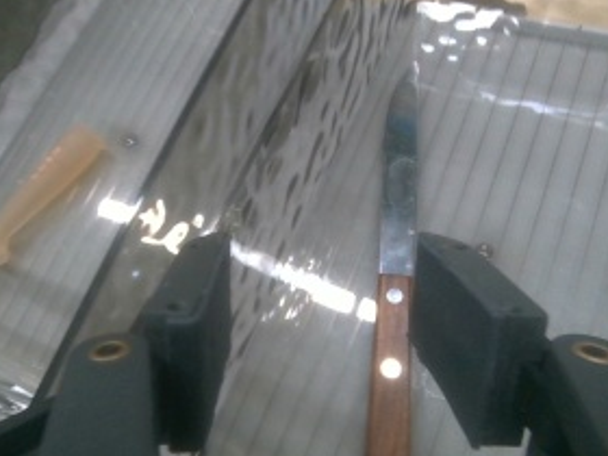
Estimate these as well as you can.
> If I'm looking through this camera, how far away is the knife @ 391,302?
18.9 cm.
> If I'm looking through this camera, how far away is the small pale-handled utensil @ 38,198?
22.8 cm.
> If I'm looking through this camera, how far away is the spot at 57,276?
22.0 cm.
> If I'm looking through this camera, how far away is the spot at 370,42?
21.3 cm.
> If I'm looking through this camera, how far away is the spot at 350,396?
18.2 cm.
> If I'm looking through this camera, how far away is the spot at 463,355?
8.1 cm.
